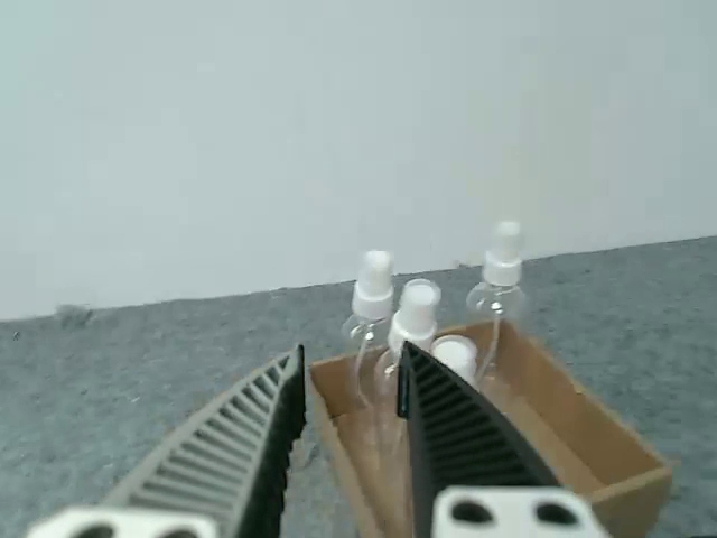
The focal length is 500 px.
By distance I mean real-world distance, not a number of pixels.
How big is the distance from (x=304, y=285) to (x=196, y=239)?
0.121 m

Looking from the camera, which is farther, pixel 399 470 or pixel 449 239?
pixel 449 239

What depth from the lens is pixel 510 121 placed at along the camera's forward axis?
0.487 m

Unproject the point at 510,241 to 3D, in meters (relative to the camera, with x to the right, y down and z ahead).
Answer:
(0.098, -0.020, 0.324)

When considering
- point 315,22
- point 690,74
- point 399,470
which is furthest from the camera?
point 690,74

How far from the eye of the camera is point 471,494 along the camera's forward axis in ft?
0.237

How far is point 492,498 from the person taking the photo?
0.234 ft

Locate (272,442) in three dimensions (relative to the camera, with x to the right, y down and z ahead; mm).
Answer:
(-16, 32, 96)

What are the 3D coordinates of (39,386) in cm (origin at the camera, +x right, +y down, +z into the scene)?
(-26.8, 9.6, 42.8)

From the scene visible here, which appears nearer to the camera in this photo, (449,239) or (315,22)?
(315,22)

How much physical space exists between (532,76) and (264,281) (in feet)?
1.084

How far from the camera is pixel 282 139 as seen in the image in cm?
45.6

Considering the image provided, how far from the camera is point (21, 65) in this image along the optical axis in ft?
1.266

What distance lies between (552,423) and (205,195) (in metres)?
0.354

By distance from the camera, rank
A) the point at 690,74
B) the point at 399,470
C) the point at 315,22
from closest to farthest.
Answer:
the point at 399,470, the point at 315,22, the point at 690,74

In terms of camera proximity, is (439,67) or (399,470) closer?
(399,470)

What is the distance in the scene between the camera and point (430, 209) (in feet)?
1.717

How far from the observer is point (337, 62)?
42.8 cm

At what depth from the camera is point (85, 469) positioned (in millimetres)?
358

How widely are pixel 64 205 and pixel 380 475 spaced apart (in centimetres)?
35.9

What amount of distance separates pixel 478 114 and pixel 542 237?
0.170 m

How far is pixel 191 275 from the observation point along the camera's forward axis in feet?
1.692

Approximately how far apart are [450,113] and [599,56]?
14.7 cm
